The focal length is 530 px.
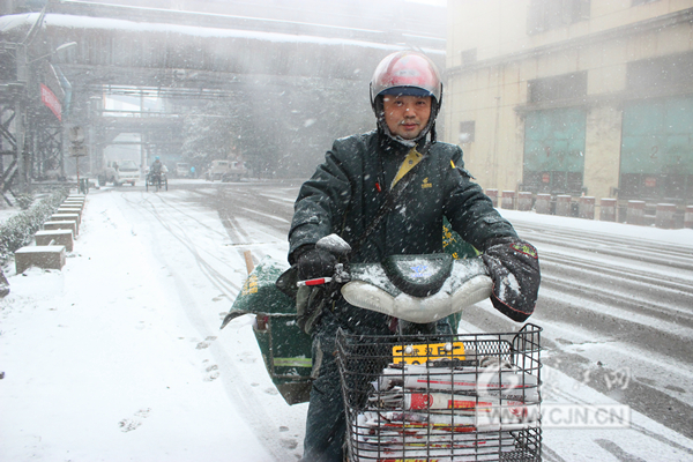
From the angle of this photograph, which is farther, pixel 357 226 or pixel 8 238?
pixel 8 238

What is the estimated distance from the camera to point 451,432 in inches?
56.6

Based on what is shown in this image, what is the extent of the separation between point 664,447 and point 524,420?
2.07m

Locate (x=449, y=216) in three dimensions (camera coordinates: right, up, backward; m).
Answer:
(0.44, 0.06, -2.22)

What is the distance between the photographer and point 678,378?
3984 millimetres

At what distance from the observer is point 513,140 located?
2300 cm

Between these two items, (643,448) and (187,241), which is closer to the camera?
(643,448)

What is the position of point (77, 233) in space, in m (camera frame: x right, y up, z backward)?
(-5.54, -0.06, -10.84)

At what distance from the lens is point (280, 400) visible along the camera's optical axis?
347 cm

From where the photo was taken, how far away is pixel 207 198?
22.9 m

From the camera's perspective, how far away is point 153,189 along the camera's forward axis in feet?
99.9

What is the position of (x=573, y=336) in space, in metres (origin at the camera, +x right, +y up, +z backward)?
(2.13, -0.99, -4.95)

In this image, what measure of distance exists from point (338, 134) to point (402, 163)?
129 ft

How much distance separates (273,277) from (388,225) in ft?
2.20

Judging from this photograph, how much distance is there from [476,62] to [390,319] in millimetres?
24778

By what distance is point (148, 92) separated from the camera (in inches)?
1528

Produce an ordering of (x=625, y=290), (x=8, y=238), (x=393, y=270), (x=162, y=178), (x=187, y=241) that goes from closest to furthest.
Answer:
(x=393, y=270), (x=625, y=290), (x=8, y=238), (x=187, y=241), (x=162, y=178)

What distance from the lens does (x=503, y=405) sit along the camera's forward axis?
4.69 feet

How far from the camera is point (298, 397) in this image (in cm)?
242

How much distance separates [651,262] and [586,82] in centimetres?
1295

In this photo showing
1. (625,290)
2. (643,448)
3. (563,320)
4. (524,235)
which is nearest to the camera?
(643,448)

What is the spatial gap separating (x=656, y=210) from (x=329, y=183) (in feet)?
51.0

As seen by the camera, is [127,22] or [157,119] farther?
[157,119]
